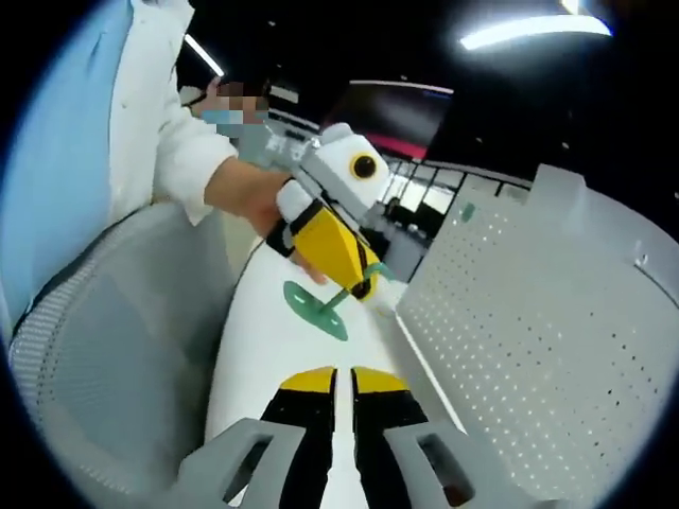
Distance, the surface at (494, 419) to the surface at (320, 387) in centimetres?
33.9
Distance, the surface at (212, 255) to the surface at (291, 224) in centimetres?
22.9
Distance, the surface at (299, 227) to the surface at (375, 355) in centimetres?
33.5
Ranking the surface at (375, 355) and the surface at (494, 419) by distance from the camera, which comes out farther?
surface at (375, 355)
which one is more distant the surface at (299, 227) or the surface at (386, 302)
surface at (386, 302)
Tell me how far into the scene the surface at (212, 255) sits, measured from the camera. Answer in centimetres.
29.9
